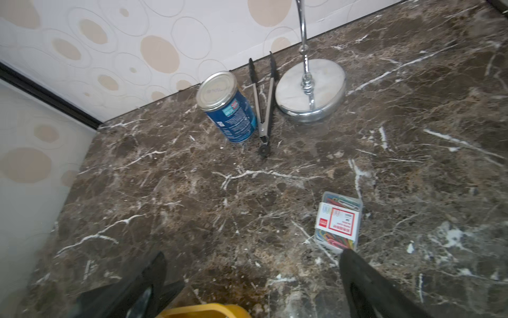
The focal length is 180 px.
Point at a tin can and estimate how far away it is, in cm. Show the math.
Pixel: (221, 100)
Edge pixels: (209, 118), (245, 98)
Apparent span = sqrt((245 - 209)^2 + (118 - 98)^2) = 41 px
Real span: about 7.6 cm
Distance from the camera = focal length * real span / apparent span = 180 * 7.6 / 41 = 33.4 cm
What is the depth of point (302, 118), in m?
0.35
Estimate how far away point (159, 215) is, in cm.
39.4
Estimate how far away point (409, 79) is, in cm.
31.5
